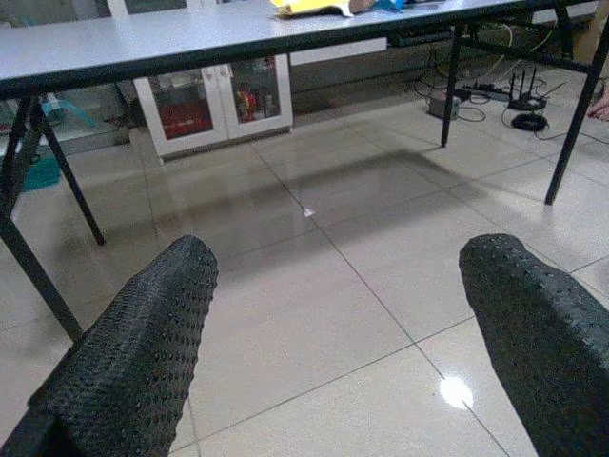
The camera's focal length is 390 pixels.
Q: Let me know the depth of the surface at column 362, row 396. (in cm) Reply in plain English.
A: From the lens, the surface at column 362, row 396 is about 86.9 cm away.
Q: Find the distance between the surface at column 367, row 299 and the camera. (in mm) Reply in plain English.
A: The distance from the camera to the surface at column 367, row 299 is 1090 mm.
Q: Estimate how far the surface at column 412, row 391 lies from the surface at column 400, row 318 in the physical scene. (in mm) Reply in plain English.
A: The Euclidean distance from the surface at column 400, row 318 to the surface at column 412, row 391 measures 206 mm.
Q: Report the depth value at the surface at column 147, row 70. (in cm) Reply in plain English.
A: Looking through the camera, the surface at column 147, row 70 is about 64.0 cm away.
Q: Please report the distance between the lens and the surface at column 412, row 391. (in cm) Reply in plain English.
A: From the viewpoint of this photo, the surface at column 412, row 391 is 86.7 cm away.
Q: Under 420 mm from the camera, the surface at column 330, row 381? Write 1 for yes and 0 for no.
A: 0
